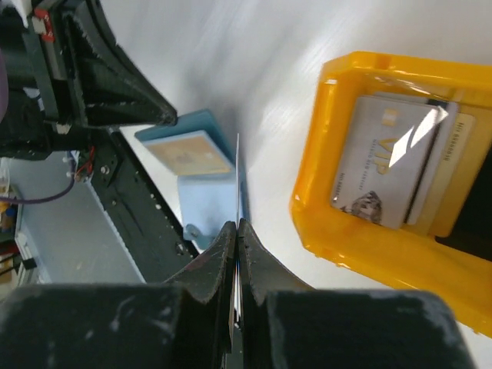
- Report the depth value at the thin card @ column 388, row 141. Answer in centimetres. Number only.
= 20.9
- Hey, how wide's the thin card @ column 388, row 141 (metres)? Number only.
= 0.053
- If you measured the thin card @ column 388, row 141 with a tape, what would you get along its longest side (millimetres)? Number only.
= 86
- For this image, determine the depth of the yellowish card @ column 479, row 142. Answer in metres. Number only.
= 0.185
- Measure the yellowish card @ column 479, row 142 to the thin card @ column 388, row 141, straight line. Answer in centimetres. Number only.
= 5.2
